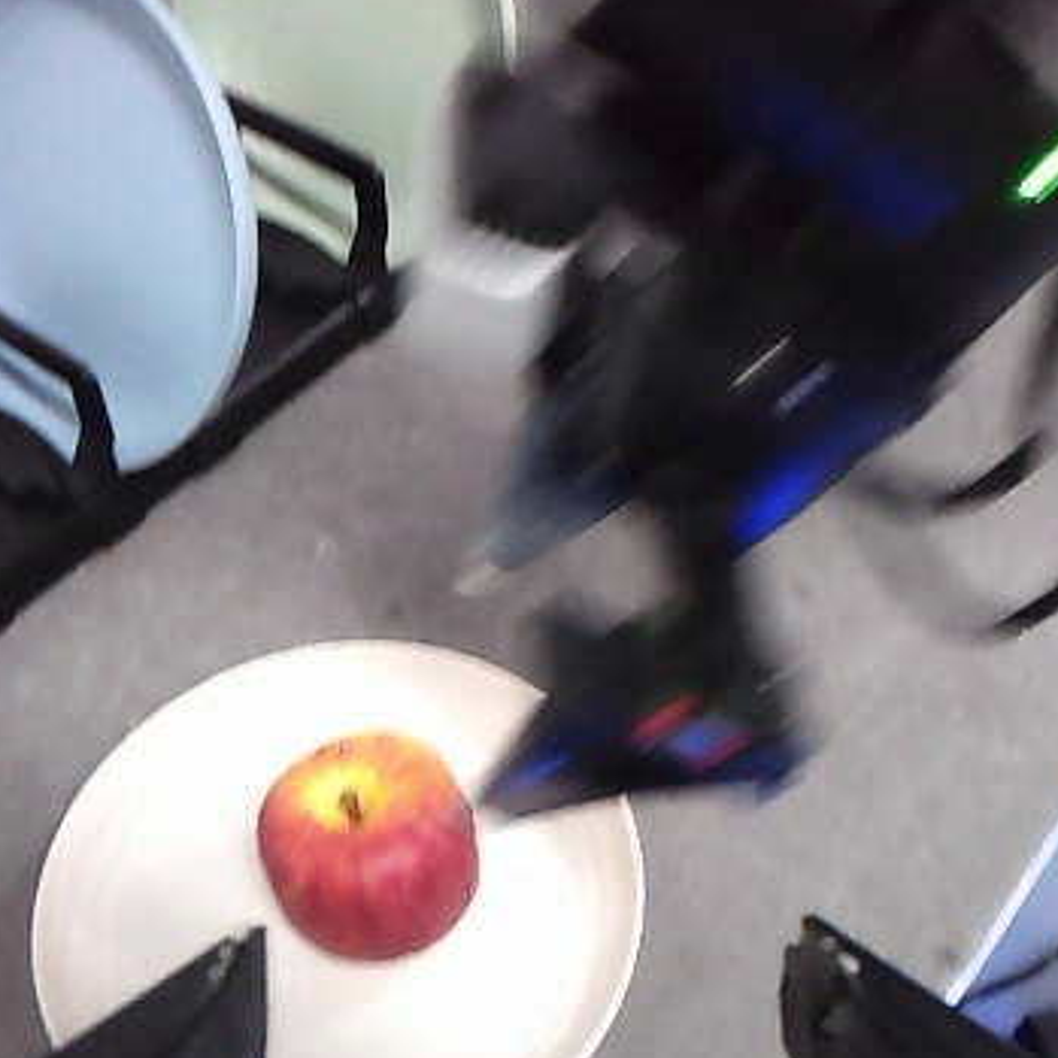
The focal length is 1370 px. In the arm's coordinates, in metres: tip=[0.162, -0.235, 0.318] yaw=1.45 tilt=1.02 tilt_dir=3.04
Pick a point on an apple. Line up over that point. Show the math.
Apple: at (365, 823)
Going straight down, the gripper lands: below the picture
Gap right in the picture: about -0.061 m
Gap up in the picture: about 0.176 m
Picture right, in the arm's axes = (cos(yaw), sin(yaw)) = (cos(1.45), sin(1.45)) = (0.121, 0.993)
Picture up, in the arm's axes = (-sin(yaw), cos(yaw)) = (-0.993, 0.121)
Move = gap right * picture right + gap up * picture up = -0.061 * (0.121, 0.993) + 0.176 * (-0.993, 0.121) = (-0.182, -0.039) m
Goal = tip + move = (0.162, -0.235) + (-0.182, -0.039) = (-0.020, -0.274) m
Distance to move = sqrt((-0.182)^2 + (-0.039)^2) = 0.186 m
Lined up already (within 0.02 m)? 0.186 >= 0.02, so no
